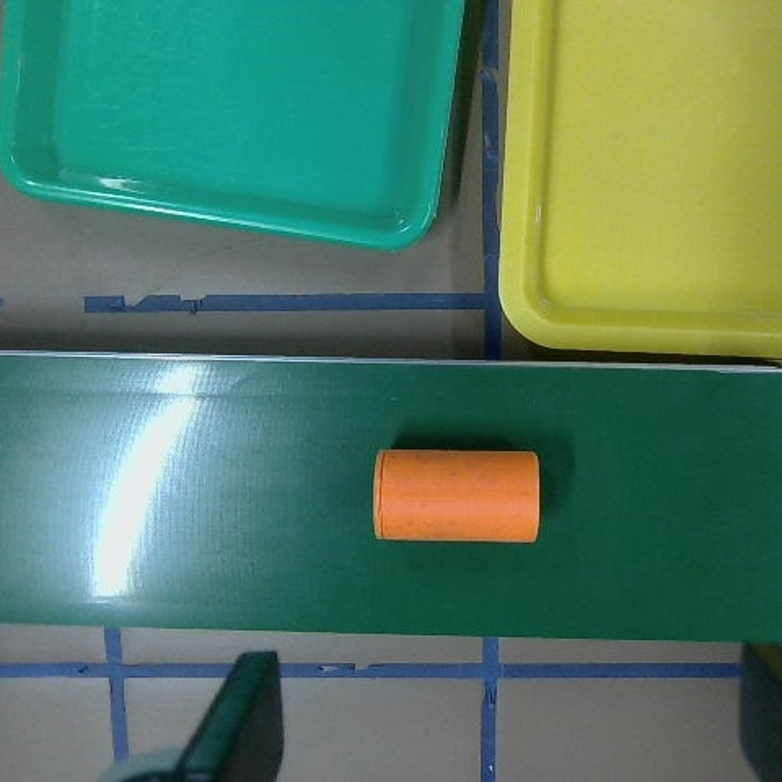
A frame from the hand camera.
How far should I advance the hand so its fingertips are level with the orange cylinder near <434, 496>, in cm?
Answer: 20.7 centimeters in the pointing direction.
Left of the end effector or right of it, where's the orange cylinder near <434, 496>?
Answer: It's left for the orange cylinder near <434, 496>.
